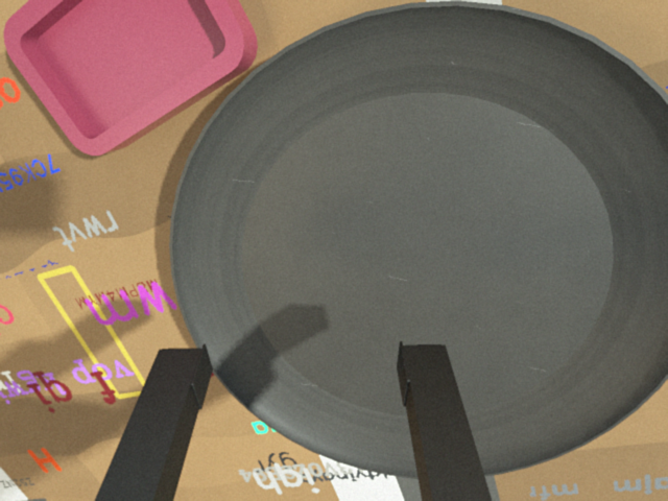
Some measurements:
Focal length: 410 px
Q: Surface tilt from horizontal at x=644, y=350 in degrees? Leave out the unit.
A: 31
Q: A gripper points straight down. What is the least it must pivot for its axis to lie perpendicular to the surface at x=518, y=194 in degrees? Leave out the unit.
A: 0
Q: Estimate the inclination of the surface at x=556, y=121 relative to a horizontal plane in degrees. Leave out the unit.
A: 22
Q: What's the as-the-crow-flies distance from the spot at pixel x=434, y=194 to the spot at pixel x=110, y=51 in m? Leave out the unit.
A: 0.137
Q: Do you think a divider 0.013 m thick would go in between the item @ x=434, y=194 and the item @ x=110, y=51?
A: No
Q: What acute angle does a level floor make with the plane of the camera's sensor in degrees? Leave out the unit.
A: 26
